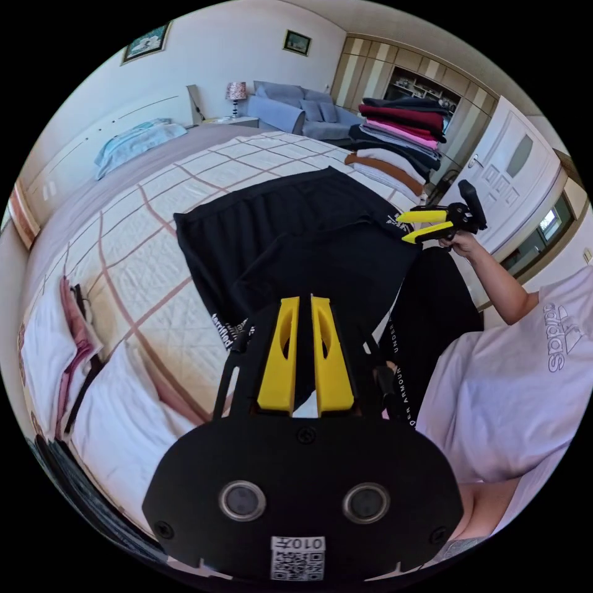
In this photo, of the surface at (181,396) and the surface at (399,202), the more distant one is the surface at (399,202).
In this photo, of the surface at (176,328) and the surface at (210,239), the more distant one is the surface at (210,239).
From the viewpoint of this photo, the surface at (445,354) is 31.0 cm away.
The estimated depth of the surface at (220,227) from the camera is 34.1 cm.
In the real scene, the surface at (399,202) and the surface at (216,224) are separated by 62.8 cm, point to point.
In camera coordinates, the surface at (216,224) has a depth of 34.4 cm.
